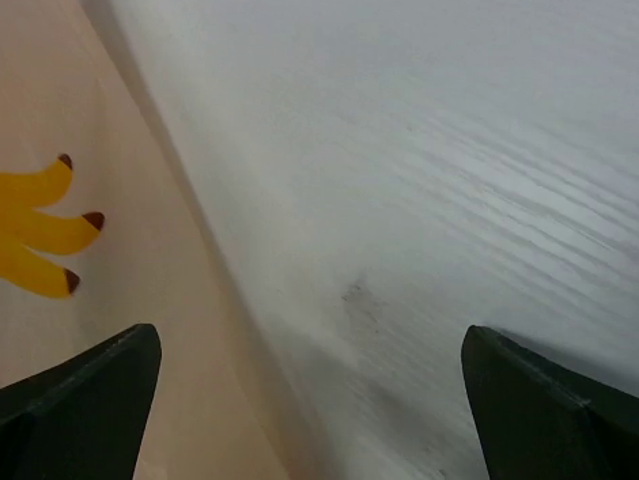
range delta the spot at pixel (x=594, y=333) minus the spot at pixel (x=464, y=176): -2.0 cm
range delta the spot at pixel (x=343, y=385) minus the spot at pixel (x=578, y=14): 3.2 cm
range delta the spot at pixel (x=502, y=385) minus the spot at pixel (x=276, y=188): -7.4 cm
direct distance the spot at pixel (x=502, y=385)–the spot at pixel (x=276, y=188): 10.5 cm
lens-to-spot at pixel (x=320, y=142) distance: 17.9 cm
